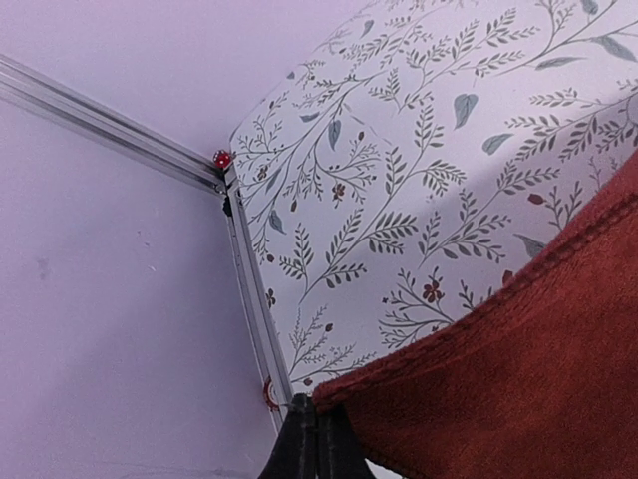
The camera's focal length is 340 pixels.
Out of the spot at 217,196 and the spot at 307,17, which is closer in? the spot at 307,17
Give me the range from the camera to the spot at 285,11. 312 millimeters
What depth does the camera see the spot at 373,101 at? 274 millimeters
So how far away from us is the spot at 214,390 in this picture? 276 millimeters
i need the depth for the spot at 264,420 294 millimeters
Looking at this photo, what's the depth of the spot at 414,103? 247 millimeters
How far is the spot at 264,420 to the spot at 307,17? 423 millimeters
